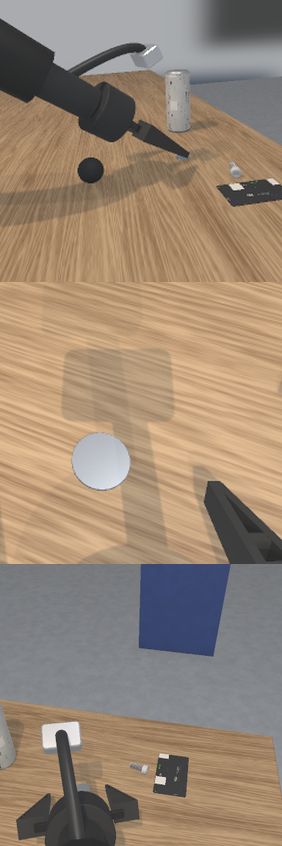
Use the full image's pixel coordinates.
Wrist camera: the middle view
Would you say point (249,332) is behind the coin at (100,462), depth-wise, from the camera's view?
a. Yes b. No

a.

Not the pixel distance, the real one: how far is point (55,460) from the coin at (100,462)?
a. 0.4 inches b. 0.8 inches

b.

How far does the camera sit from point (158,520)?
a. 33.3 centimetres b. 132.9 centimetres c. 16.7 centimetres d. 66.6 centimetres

c.

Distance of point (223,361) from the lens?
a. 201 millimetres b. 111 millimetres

a.

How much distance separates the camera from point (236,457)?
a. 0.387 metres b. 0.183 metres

b.

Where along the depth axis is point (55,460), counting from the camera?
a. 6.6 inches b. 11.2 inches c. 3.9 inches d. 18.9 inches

a.

